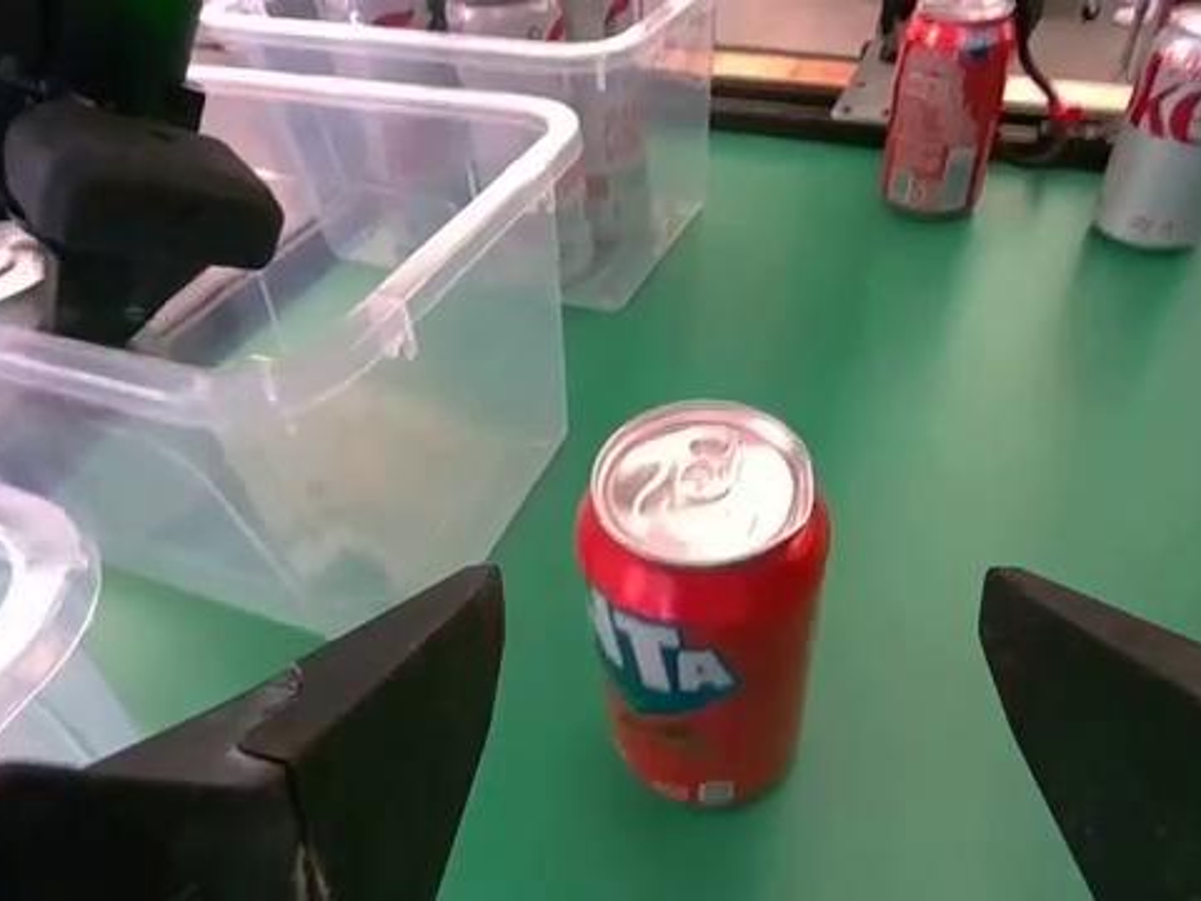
the red can at (x=701, y=521), width
Use centimeters. Number only.
Answer: 5.5
